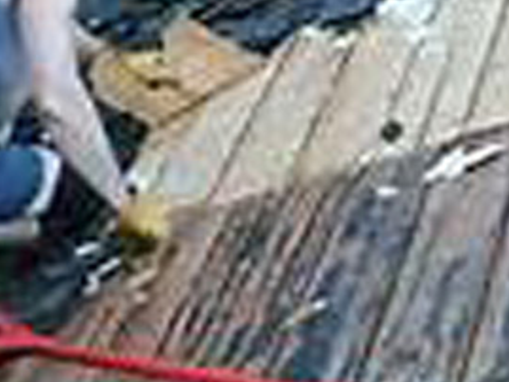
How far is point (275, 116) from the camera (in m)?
4.43
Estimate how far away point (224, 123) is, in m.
4.49
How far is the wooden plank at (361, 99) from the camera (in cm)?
433.2
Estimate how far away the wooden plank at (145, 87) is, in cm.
480.5
